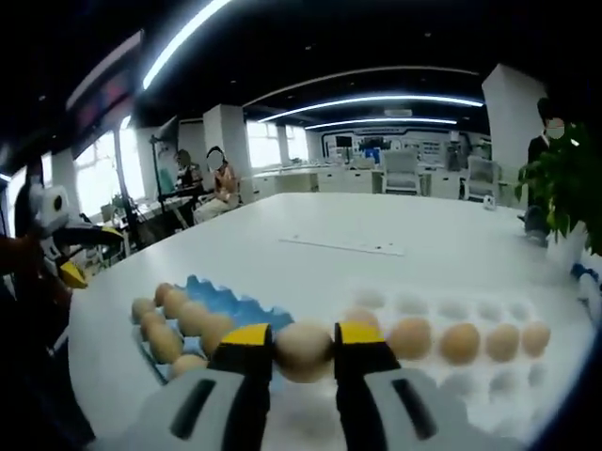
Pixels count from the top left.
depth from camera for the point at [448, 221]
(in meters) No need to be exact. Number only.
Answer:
0.5
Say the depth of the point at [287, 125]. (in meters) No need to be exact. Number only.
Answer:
5.7
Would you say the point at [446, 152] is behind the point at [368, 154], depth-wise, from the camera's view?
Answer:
no
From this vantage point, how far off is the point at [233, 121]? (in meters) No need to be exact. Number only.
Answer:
3.8
